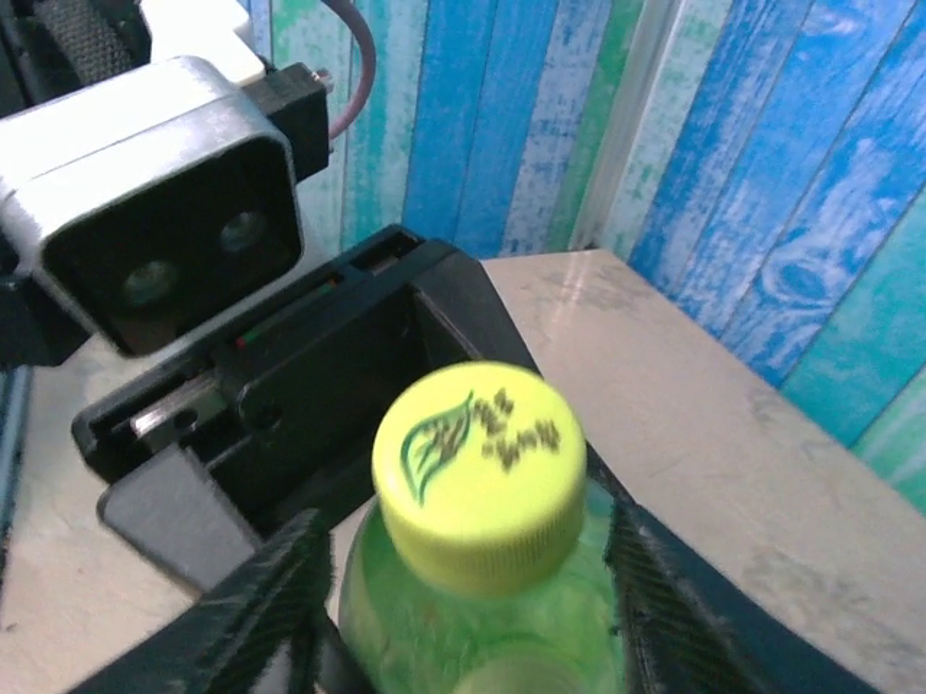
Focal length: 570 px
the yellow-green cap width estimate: 2.8 centimeters.
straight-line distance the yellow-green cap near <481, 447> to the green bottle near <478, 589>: 1.8 centimeters.
